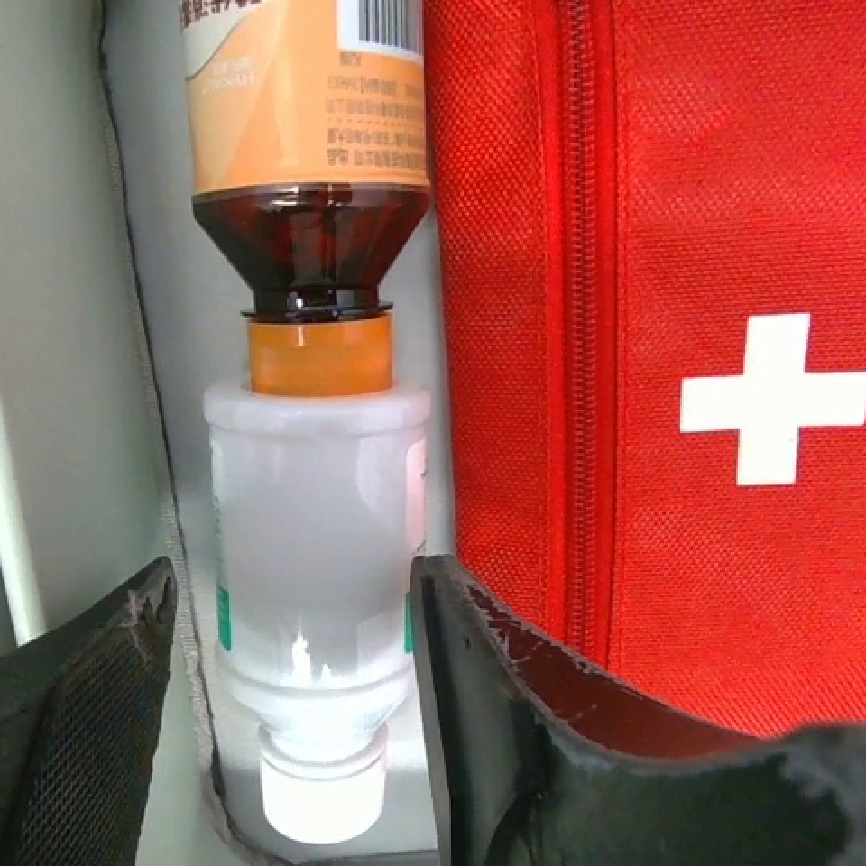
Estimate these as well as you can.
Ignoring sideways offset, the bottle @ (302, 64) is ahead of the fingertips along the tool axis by 35 millimetres.
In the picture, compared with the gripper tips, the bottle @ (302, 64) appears higher.
